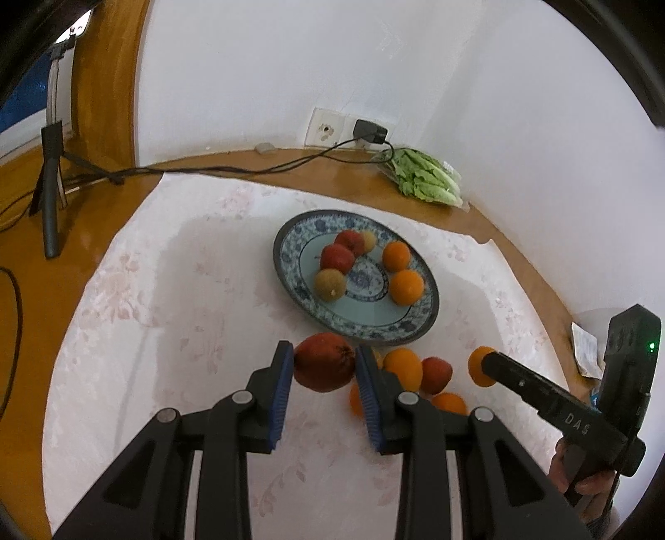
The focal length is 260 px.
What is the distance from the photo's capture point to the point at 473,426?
6.0cm

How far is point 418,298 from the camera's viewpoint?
231 millimetres

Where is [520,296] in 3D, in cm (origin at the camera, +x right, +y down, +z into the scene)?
(34.1, 2.1, 34.6)

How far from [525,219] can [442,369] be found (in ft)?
1.943

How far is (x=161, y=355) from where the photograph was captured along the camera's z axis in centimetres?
14.7

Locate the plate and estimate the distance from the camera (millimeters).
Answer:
[287,241], 242 millimeters

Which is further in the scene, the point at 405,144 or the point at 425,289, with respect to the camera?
the point at 405,144

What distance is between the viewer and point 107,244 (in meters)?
0.194

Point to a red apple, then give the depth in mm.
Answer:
(324,362), 107 mm

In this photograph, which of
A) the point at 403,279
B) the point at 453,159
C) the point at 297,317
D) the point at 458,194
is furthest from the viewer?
the point at 453,159

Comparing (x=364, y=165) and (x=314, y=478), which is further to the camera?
(x=364, y=165)

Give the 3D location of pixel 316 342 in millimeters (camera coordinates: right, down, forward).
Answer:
(-3, 26, 114)

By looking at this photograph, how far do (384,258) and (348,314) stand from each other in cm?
8.3

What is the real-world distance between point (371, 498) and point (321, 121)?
1.883 ft

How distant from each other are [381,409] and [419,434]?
0.053 feet

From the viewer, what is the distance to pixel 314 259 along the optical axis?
0.816ft

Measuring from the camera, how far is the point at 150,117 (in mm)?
250

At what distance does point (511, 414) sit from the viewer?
196mm

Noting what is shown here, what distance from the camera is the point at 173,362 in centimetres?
14.8
